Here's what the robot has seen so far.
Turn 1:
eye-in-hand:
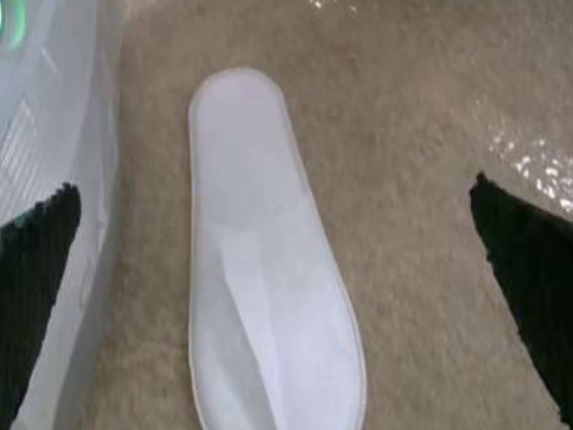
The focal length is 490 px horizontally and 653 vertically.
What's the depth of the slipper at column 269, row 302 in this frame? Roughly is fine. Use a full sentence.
The photo places the slipper at column 269, row 302 at a depth of 32 centimeters.
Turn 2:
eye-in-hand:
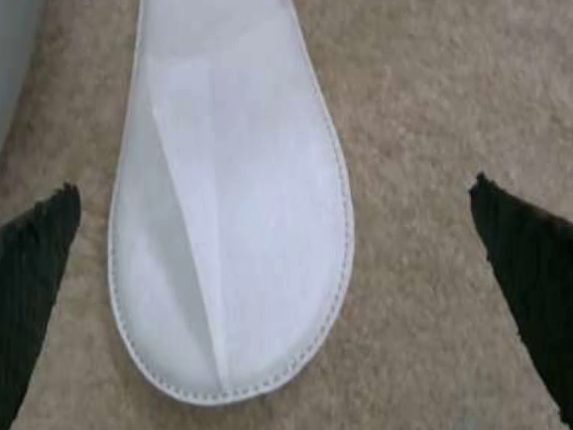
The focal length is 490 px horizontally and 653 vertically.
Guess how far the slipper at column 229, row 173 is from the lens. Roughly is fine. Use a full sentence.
Seen from the camera, the slipper at column 229, row 173 lies at a depth of 21 centimeters.
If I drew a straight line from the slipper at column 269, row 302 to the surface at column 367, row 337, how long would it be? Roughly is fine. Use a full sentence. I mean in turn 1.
The vector from the slipper at column 269, row 302 to the surface at column 367, row 337 has a length of 7 centimeters.
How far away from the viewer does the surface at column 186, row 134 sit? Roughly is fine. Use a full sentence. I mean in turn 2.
Seen from the camera, the surface at column 186, row 134 lies at a depth of 22 centimeters.
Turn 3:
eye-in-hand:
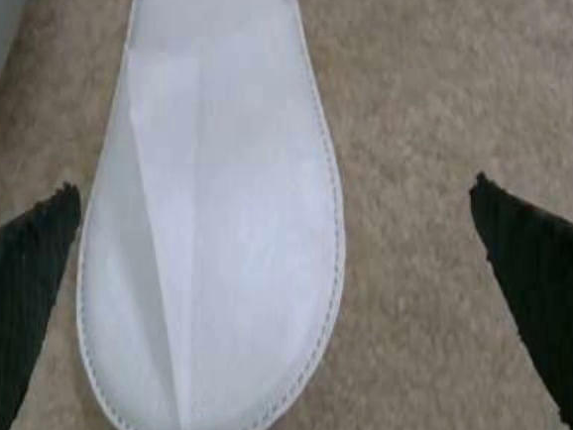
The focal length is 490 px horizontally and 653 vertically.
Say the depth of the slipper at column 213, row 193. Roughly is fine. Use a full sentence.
In camera coordinates, the slipper at column 213, row 193 has a depth of 19 centimeters.
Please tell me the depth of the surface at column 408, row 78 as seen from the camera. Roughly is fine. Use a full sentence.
The surface at column 408, row 78 appears at a camera distance of 22 centimeters.
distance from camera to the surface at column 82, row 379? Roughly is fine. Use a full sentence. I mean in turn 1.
The surface at column 82, row 379 is at a depth of 26 centimeters.
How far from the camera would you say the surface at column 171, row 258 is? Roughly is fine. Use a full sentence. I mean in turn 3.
The surface at column 171, row 258 has a depth from the camera of 18 centimeters.
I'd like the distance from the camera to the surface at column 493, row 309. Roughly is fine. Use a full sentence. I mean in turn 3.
The camera sees the surface at column 493, row 309 at a depth of 17 centimeters.
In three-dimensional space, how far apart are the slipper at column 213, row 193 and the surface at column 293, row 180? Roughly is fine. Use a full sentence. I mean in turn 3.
The vector from the slipper at column 213, row 193 to the surface at column 293, row 180 has a length of 3 centimeters.
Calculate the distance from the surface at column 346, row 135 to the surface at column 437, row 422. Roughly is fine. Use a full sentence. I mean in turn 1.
The direct distance between the surface at column 346, row 135 and the surface at column 437, row 422 works out to 19 centimeters.
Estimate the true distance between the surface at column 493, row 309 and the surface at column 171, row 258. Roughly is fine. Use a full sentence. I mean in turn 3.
Going straight from the surface at column 493, row 309 to the surface at column 171, row 258 covers 11 centimeters.
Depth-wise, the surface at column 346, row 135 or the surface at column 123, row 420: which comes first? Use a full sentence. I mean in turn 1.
Of the two, the surface at column 346, row 135 and the surface at column 123, row 420, the one nearest the camera is the surface at column 123, row 420.
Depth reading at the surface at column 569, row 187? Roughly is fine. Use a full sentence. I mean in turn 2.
The z-distance from the camera to the surface at column 569, row 187 is 21 centimeters.
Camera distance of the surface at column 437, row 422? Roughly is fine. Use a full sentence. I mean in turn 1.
The camera sees the surface at column 437, row 422 at a depth of 30 centimeters.
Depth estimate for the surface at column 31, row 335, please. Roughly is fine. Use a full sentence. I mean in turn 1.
The surface at column 31, row 335 has a depth from the camera of 10 centimeters.
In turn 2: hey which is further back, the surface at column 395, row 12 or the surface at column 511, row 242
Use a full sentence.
Of the two, the surface at column 395, row 12 and the surface at column 511, row 242, the farther is the surface at column 395, row 12.
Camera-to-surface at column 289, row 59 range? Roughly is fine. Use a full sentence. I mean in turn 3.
The surface at column 289, row 59 sits 22 centimeters from the camera.
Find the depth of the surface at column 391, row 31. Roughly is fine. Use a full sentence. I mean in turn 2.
Along the camera's viewing axis, the surface at column 391, row 31 is 26 centimeters out.
